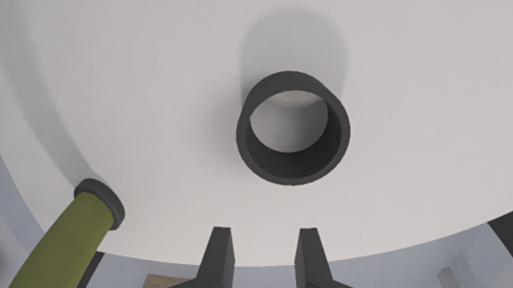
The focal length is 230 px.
Viewed through the wrist-mounted camera, the point at (50, 99) is displaced vertically from the gripper's boresight by 3.3 cm up.
To line up with the point at (37, 152), the gripper must shift left.
Relative to my fingers, the roll of tape @ (305, 158) is on my right.
In camera coordinates, the roll of tape @ (305, 158) has a depth of 21.8 cm.
The forward distance from the fingertips along the approach axis to the point at (50, 99) is 15.3 cm.
